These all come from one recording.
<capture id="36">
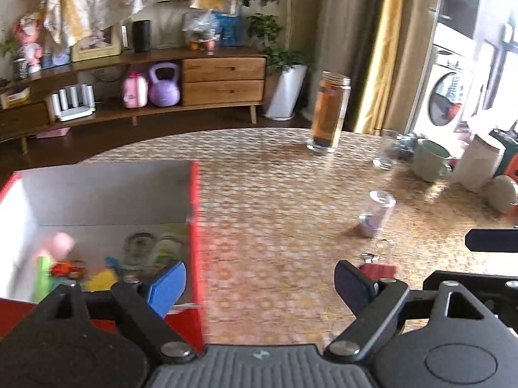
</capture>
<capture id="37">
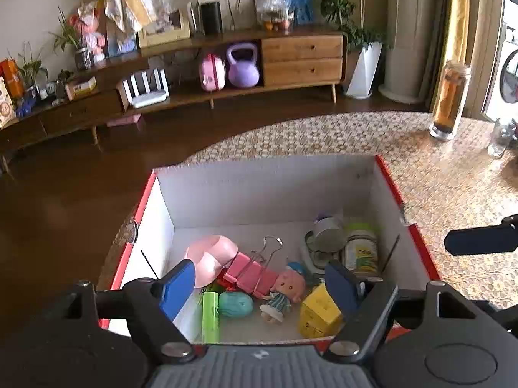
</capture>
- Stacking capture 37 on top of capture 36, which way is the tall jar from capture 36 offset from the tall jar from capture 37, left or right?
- Left
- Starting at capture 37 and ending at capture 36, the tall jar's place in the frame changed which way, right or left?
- Left
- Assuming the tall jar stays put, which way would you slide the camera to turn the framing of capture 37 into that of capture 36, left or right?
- Right
